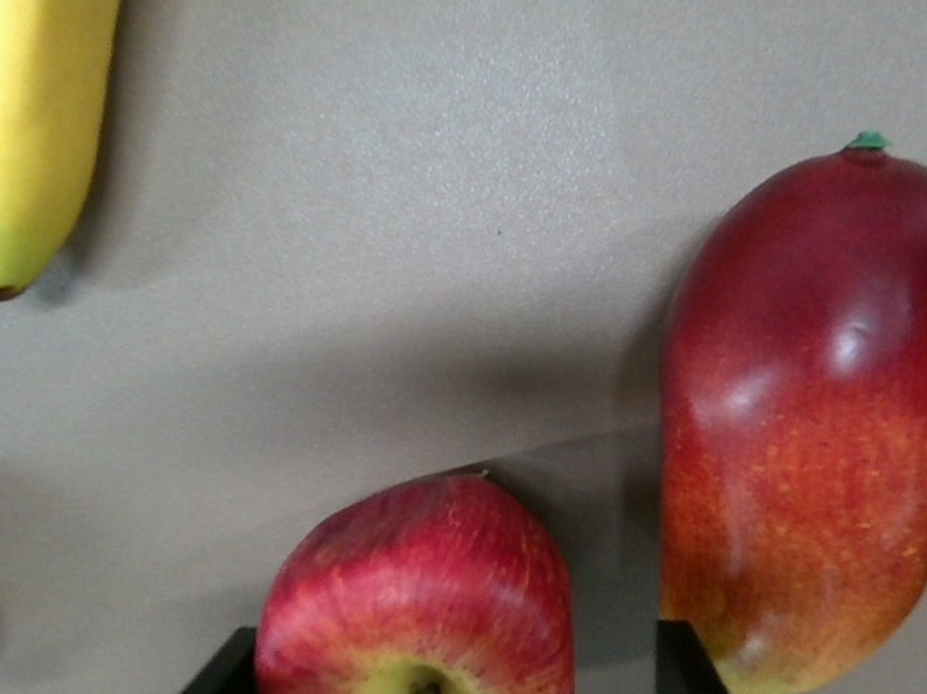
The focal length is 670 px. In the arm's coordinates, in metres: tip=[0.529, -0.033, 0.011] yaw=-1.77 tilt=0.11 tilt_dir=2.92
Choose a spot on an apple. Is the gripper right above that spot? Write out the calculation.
Apple: pixel (415, 648)
Spot straight below the gripper: (467, 640)
Offset right in the picture ≈ -0.006 m
Offset up in the picture ≈ 0.024 m
Picture right, in the arm's axes = (cos(yaw), sin(yaw)) = (cos(-1.77), sin(-1.77)) = (-0.198, -0.980)
Picture up, in the arm's axes = (-sin(yaw), cos(yaw)) = (0.980, -0.198)
Move = offset right × picture right + offset up × picture up = -0.006 × (-0.198, -0.980) + 0.024 × (0.980, -0.198) = (0.025, 0.001) m
New position = tip + move = (0.529, -0.033) + (0.025, 0.001) = (0.554, -0.032) m
Length of the move = √(0.025² + 0.001²) = 0.025 m
Lined up (within 0.02 m)? 0.025 ≥ 0.02, so no
